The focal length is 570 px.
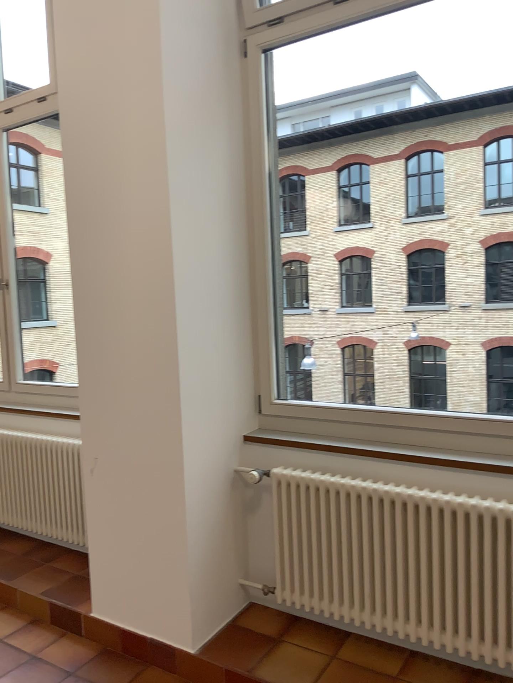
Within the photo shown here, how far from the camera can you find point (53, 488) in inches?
132

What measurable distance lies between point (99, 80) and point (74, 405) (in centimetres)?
198

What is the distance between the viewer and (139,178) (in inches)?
91.5

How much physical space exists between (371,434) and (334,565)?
57 cm

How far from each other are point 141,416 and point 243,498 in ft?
2.03

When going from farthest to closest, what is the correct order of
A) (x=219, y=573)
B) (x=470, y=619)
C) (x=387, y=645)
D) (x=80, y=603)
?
(x=80, y=603) > (x=219, y=573) > (x=387, y=645) > (x=470, y=619)

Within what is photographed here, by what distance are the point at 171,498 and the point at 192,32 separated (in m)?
1.91

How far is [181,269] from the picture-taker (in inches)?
89.5

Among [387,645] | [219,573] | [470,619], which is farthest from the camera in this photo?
[219,573]

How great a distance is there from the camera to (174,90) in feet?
7.29

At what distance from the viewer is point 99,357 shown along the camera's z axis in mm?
2529

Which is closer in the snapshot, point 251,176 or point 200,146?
point 200,146

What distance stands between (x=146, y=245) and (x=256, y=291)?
561 millimetres

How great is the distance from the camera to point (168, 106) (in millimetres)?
2213

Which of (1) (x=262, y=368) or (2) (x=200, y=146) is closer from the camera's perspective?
(2) (x=200, y=146)

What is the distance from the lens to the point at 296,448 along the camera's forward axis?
259cm

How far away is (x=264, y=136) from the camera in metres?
2.61

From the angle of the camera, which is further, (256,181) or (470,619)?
(256,181)

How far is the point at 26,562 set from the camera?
10.5 ft

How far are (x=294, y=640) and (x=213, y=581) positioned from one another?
41 cm

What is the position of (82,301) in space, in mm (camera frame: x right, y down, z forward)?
(-768, -145, 2525)

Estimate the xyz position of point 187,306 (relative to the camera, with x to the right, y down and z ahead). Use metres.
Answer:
(-0.28, -0.11, 2.30)

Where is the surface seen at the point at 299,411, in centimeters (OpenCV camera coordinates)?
(21, 36, 266)
